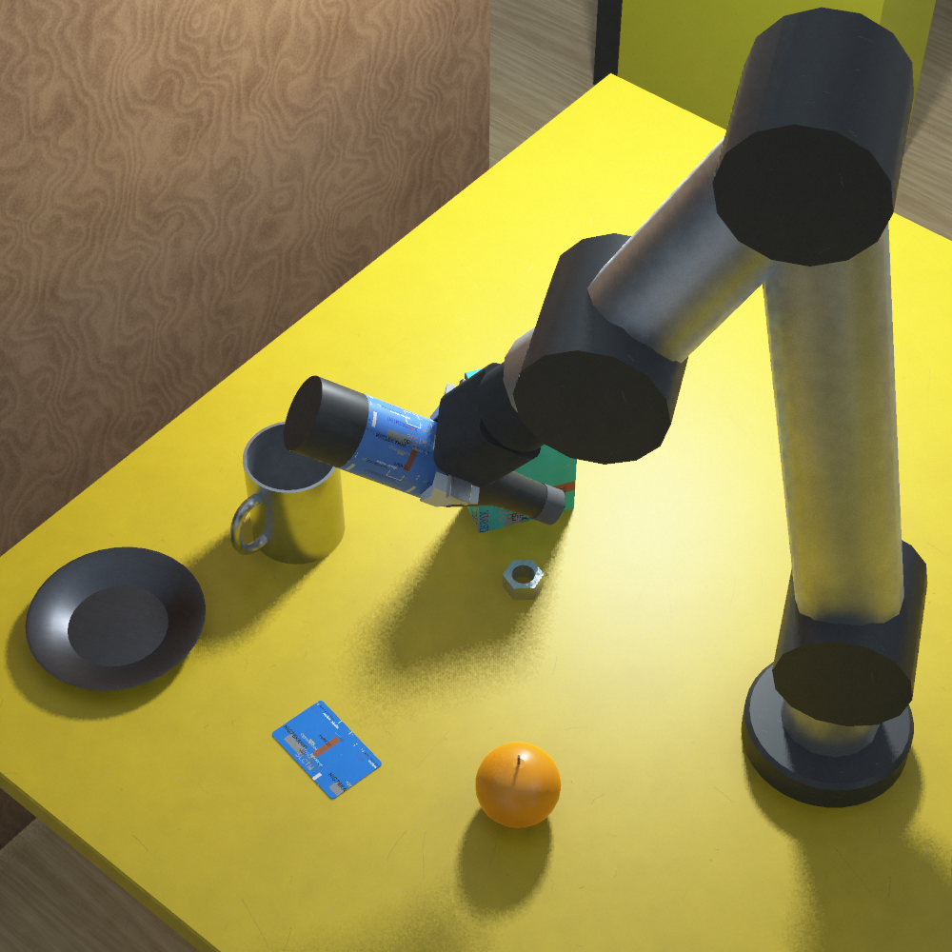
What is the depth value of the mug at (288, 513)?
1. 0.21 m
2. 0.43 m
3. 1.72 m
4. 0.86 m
3
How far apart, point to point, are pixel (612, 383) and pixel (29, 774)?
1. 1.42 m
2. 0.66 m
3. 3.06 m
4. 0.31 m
2
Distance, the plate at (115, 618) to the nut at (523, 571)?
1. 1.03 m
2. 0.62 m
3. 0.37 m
3
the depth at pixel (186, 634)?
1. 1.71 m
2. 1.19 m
1
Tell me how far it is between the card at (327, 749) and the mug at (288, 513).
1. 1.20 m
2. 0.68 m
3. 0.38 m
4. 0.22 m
4
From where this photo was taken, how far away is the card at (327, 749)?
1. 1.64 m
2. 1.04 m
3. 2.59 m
1
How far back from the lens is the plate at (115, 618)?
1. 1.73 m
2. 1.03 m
1
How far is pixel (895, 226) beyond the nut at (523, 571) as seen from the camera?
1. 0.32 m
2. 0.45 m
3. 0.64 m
1
